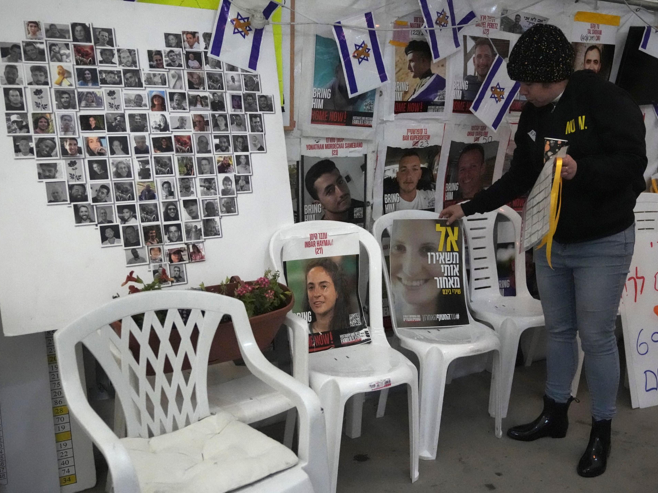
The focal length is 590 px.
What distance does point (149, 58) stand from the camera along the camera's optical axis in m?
2.08

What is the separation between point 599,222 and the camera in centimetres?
203

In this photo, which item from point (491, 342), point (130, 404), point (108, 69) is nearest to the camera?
point (130, 404)

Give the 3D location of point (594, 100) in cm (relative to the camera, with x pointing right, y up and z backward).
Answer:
(92, 50, -197)

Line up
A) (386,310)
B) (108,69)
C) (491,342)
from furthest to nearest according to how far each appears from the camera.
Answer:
(386,310) → (491,342) → (108,69)

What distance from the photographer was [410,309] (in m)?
2.63

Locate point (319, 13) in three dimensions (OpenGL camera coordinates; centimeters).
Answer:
(-4, 98, -246)

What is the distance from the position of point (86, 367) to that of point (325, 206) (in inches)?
46.2

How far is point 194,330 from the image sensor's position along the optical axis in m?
1.80

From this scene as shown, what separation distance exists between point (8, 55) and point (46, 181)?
397 mm

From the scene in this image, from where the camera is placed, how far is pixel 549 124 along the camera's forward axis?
2.12 meters

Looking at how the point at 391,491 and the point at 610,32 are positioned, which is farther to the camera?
the point at 610,32

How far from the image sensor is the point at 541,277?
7.61 feet

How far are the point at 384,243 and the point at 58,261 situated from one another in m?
1.45

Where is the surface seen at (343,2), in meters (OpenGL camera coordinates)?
(0.06, 1.04, -2.50)

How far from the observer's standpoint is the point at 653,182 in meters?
3.59

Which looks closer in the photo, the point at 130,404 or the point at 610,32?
the point at 130,404

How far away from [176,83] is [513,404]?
2.15 meters

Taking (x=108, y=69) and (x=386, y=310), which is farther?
(x=386, y=310)

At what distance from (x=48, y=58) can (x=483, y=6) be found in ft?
6.47

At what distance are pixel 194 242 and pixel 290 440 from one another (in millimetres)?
882

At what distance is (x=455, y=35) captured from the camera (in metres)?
2.76

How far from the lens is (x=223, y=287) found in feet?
6.71
